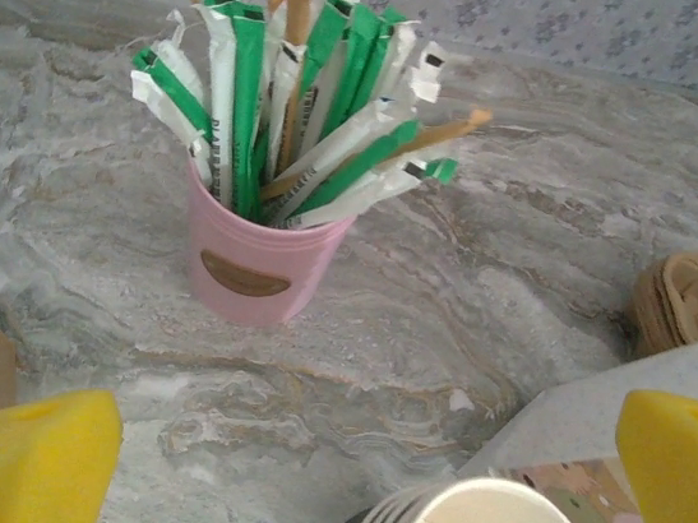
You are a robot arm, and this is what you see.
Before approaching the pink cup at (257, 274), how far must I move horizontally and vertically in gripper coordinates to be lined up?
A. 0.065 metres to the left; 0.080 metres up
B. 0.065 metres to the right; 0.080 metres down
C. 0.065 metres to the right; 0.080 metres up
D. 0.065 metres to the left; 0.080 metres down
D
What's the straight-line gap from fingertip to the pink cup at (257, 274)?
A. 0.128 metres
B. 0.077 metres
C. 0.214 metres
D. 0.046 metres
C
